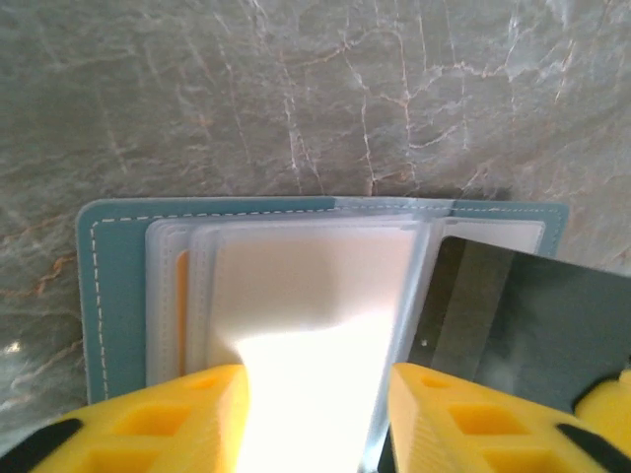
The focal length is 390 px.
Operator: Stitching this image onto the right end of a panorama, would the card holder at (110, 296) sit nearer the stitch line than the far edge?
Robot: Yes
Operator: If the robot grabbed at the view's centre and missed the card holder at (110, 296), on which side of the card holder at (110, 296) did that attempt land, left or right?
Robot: Right
